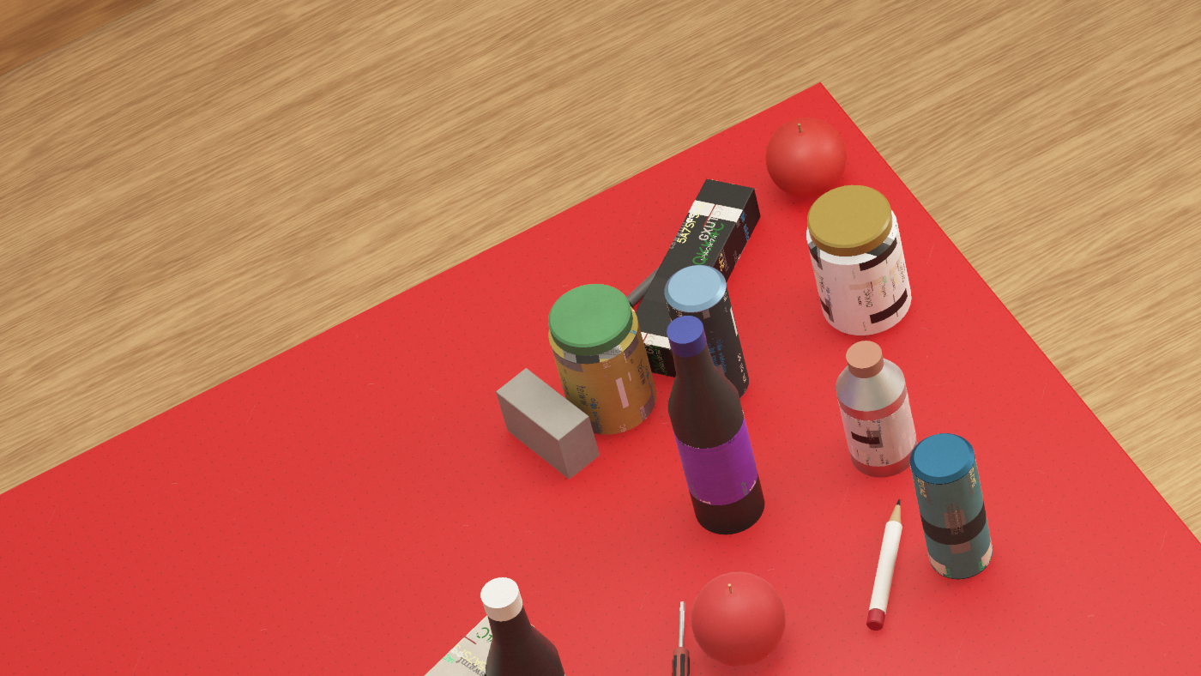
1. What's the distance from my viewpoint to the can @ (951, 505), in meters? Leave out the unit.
3.73
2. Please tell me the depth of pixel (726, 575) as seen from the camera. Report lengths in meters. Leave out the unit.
3.77
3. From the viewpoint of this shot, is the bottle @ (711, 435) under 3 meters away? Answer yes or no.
No
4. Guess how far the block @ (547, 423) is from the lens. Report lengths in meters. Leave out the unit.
3.93
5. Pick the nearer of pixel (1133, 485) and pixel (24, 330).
pixel (1133, 485)
